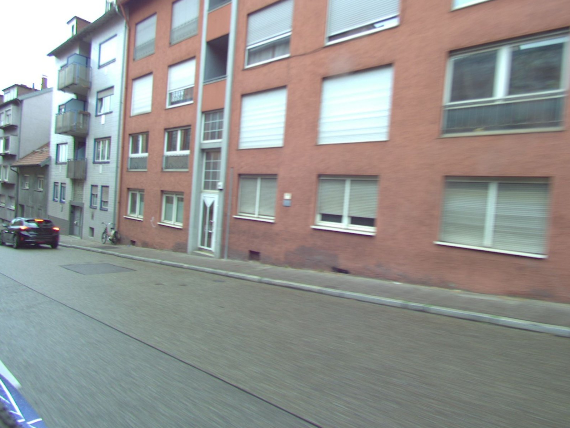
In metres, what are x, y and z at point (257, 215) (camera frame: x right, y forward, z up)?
(-0.92, 12.06, -0.03)

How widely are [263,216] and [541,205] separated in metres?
7.62

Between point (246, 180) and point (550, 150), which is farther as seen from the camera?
point (246, 180)

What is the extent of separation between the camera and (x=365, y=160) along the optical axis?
9207mm

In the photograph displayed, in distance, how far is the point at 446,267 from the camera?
25.6 ft

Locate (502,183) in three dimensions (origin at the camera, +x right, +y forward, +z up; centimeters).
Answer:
(446, 725, 60)

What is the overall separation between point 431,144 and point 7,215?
4175cm

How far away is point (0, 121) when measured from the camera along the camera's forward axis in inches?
1523

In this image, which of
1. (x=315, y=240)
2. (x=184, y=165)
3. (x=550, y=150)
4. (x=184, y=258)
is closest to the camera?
(x=550, y=150)

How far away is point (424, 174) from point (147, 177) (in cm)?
1313

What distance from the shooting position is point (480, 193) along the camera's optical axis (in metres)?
7.52

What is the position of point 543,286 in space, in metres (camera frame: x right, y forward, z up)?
(4.83, 6.64, -1.32)

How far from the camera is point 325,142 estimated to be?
10.1 meters

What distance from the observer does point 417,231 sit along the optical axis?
8241mm

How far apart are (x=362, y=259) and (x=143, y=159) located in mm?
12805

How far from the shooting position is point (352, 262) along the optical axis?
9.40 meters

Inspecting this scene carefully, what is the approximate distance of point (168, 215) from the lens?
16073mm

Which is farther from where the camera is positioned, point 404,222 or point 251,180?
point 251,180

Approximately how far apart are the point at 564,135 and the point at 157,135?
15.0 metres

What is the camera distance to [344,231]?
9563mm

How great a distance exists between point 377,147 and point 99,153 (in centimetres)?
1814

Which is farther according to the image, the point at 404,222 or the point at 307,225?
the point at 307,225

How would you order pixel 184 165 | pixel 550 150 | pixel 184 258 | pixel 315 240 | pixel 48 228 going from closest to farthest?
pixel 550 150 → pixel 315 240 → pixel 184 258 → pixel 184 165 → pixel 48 228
